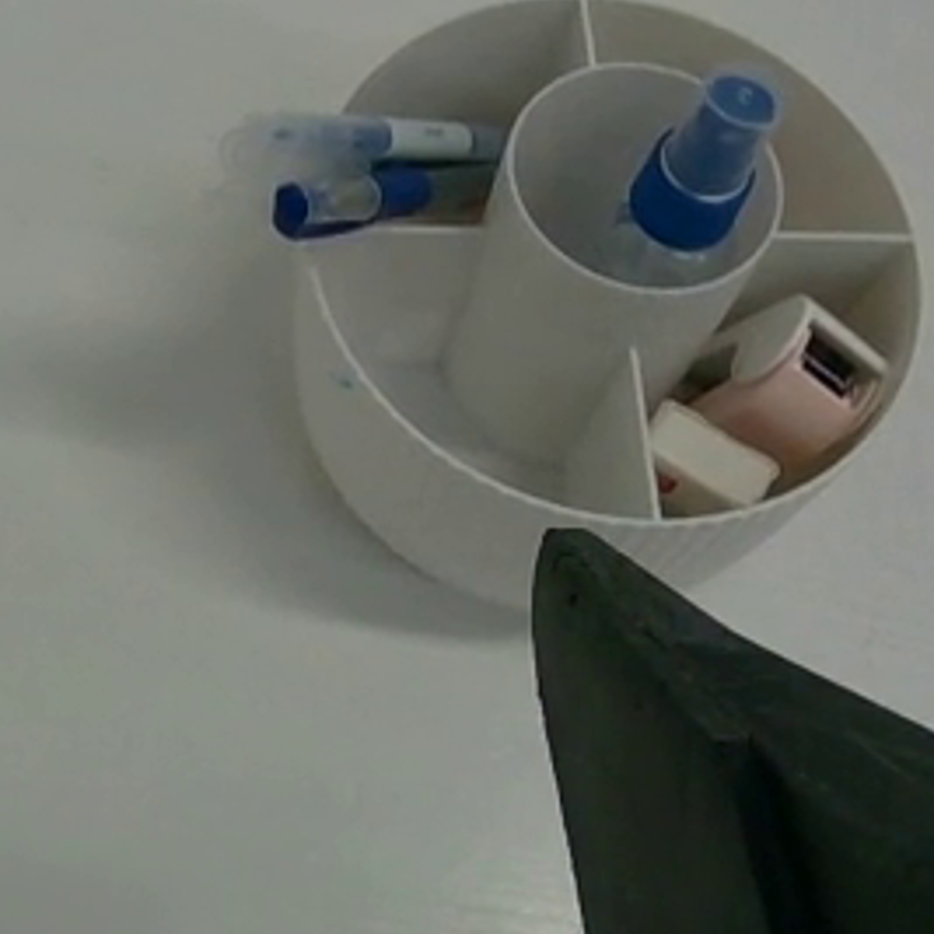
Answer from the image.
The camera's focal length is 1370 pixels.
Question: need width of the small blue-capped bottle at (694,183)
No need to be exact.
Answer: 2 cm

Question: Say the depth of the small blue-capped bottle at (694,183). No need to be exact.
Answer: 28 cm

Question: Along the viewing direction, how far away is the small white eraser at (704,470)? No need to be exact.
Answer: 31 cm

